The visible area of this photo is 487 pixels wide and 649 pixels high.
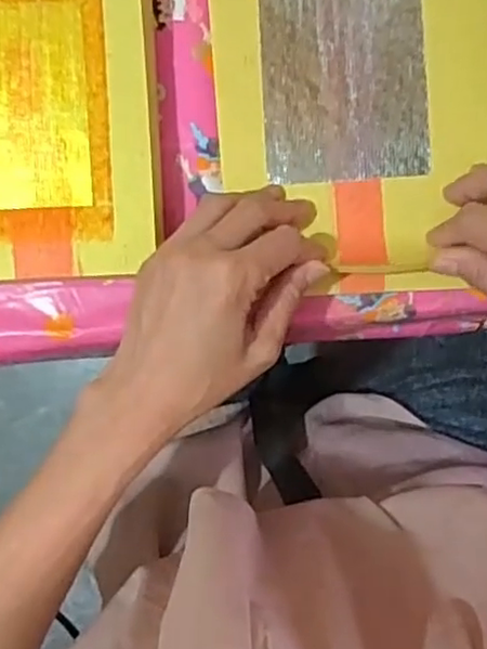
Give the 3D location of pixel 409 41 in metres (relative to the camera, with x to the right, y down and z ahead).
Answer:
(0.094, -0.158, 0.398)

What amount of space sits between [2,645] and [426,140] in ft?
1.111

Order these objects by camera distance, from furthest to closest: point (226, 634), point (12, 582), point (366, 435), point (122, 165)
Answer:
point (366, 435), point (122, 165), point (12, 582), point (226, 634)

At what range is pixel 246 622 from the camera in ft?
0.812

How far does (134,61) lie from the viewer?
385 mm

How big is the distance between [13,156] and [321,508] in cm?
25.2

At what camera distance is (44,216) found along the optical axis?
387 mm

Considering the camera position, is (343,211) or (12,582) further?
(343,211)

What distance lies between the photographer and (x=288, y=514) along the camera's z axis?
0.380m

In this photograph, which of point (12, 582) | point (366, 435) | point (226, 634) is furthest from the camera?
point (366, 435)

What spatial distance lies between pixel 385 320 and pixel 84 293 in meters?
0.178

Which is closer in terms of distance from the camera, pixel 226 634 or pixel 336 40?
pixel 226 634

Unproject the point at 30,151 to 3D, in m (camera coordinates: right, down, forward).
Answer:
(-0.113, -0.092, 0.387)

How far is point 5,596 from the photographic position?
32.5cm

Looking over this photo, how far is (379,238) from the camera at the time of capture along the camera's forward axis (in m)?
0.396

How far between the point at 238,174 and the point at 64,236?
102mm

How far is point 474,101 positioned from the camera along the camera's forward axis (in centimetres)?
39.4

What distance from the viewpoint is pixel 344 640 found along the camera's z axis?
26.3 cm

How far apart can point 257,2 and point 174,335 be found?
0.199m

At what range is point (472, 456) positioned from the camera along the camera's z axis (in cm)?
50.2

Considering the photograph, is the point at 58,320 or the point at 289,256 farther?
the point at 58,320

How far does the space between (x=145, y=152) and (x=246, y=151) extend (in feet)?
0.187

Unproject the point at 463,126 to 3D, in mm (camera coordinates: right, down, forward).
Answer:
(124, -111, 394)
